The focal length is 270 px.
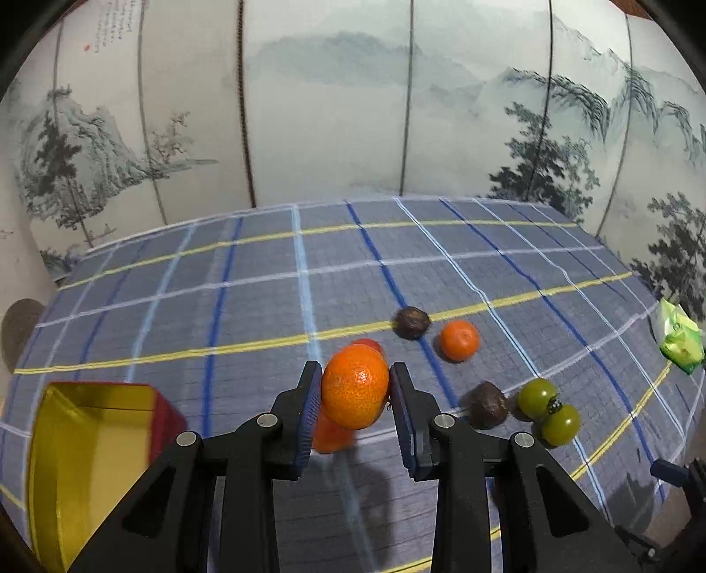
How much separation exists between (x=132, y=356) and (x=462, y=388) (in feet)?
1.157

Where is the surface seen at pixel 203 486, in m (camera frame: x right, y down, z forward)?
(-0.039, 0.048, 0.049)

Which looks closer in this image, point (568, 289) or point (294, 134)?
point (568, 289)

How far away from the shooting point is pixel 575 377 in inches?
8.60

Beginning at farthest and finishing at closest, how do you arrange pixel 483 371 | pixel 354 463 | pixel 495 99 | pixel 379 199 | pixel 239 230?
pixel 495 99 → pixel 379 199 → pixel 239 230 → pixel 483 371 → pixel 354 463

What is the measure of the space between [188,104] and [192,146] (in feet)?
0.521

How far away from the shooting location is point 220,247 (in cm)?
39.7

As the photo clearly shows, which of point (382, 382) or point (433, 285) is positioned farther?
point (433, 285)

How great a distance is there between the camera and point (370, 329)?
0.903ft

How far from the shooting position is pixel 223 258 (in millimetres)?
374

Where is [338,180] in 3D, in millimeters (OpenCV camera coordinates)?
(-49, -384, 827)

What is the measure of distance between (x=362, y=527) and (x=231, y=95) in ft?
3.116

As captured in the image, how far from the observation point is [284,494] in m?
0.153

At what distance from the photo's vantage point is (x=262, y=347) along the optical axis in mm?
254

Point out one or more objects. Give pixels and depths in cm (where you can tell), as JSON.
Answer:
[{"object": "orange mandarin", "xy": [355, 386], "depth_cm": 9.8}, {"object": "checked tablecloth", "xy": [265, 309], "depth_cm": 29.5}, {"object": "red toffee tin", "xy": [102, 437]}]

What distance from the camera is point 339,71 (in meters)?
0.581

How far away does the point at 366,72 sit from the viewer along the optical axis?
1.951 ft

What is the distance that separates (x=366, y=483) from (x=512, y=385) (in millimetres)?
164
